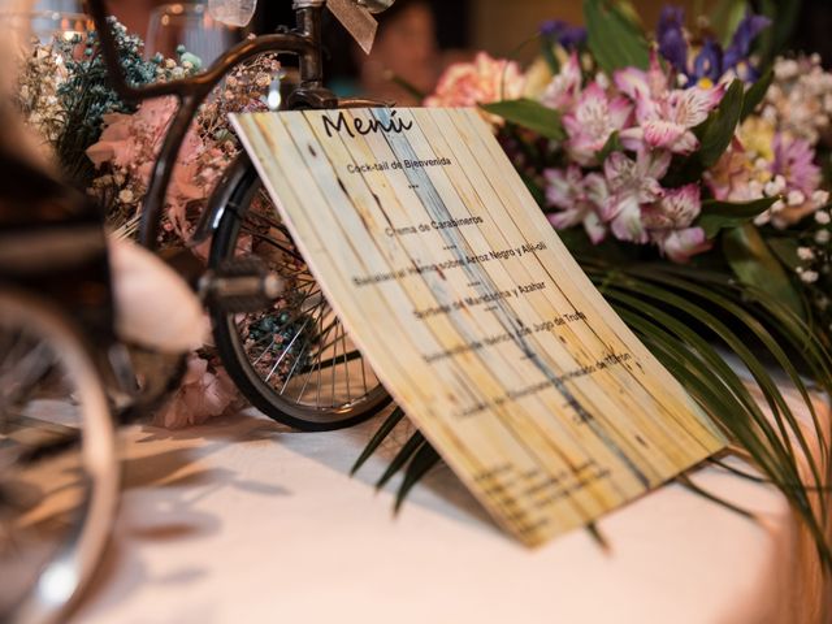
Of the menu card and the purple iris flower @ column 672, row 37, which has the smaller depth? the menu card
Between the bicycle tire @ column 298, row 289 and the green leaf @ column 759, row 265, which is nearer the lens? the bicycle tire
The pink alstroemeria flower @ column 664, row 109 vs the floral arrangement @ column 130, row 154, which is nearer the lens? the floral arrangement
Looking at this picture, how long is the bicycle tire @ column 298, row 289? 12.1 cm
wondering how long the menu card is 21.1 cm
